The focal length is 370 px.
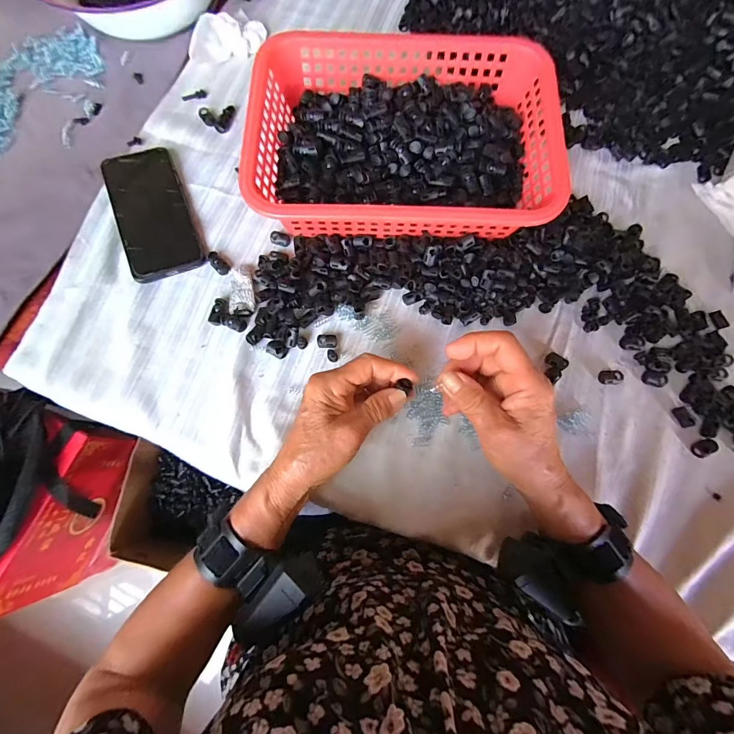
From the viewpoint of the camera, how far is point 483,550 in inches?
13.03

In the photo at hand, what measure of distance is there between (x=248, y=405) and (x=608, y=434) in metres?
0.354

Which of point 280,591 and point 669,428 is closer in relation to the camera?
point 280,591

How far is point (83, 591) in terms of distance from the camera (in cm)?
86.9

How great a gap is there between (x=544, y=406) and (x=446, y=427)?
0.115m

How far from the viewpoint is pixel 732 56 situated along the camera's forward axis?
15.68 inches

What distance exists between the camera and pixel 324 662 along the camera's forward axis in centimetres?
20.7

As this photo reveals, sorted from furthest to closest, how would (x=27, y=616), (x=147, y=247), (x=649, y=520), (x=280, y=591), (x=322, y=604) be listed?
(x=27, y=616) > (x=147, y=247) > (x=649, y=520) > (x=322, y=604) > (x=280, y=591)

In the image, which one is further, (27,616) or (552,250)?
(27,616)

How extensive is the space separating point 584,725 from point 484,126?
47.2cm

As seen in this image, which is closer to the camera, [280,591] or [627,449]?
[280,591]

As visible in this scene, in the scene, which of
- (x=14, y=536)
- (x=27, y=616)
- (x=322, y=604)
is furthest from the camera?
(x=27, y=616)

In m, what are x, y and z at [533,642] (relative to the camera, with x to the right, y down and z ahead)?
(0.103, 0.171, 0.227)

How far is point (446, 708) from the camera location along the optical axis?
170mm

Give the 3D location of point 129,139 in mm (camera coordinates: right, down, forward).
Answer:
(-280, -269, 431)

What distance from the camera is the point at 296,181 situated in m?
0.361

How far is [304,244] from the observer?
391 mm

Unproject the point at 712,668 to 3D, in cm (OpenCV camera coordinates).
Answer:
(23.9, 20.8, 25.3)

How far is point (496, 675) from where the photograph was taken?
19.9 cm

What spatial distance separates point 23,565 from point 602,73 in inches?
40.29

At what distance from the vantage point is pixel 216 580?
257 millimetres

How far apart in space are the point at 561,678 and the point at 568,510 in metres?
0.100

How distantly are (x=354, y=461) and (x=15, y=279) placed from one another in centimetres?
40.8
